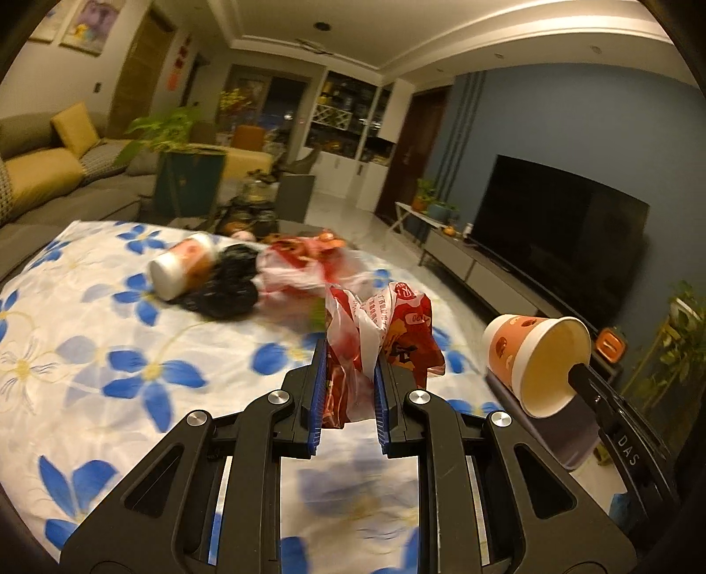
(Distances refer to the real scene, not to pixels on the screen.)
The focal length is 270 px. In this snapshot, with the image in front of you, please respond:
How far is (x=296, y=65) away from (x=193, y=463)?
5.529 meters

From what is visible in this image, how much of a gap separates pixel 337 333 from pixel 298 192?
7.057ft

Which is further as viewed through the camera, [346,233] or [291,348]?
[346,233]

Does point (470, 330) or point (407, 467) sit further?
point (470, 330)

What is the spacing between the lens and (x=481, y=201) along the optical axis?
2.134 metres

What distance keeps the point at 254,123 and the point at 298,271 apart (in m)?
5.110

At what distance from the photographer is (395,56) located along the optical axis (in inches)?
120.40

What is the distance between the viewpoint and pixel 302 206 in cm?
218.7

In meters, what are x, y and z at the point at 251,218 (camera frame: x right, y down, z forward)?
(-0.334, -0.217, 0.849)

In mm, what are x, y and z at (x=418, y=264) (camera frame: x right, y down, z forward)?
(663, -177, 2566)

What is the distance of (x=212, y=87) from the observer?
138.50 inches

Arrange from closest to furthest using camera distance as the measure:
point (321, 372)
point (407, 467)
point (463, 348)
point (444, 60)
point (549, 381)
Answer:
point (321, 372) < point (549, 381) < point (407, 467) < point (463, 348) < point (444, 60)

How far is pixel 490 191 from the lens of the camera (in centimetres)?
202.9

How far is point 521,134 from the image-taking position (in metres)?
1.813

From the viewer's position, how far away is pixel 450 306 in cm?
190.2

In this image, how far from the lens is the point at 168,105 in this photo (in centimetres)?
256.3

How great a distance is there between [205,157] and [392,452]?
2.033 ft

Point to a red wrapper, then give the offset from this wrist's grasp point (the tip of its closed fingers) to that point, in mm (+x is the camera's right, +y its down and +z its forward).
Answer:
(384, 336), offset (14, -13, -22)
